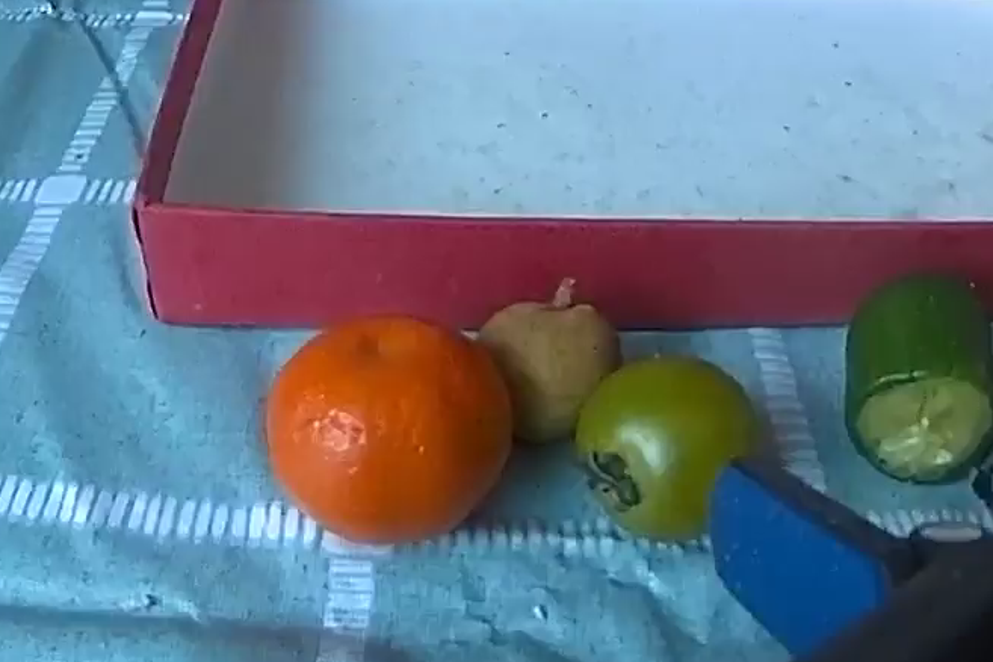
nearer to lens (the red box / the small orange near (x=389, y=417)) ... The small orange.
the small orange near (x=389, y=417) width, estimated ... 4cm.
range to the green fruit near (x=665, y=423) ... 19cm.
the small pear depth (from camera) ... 21cm.
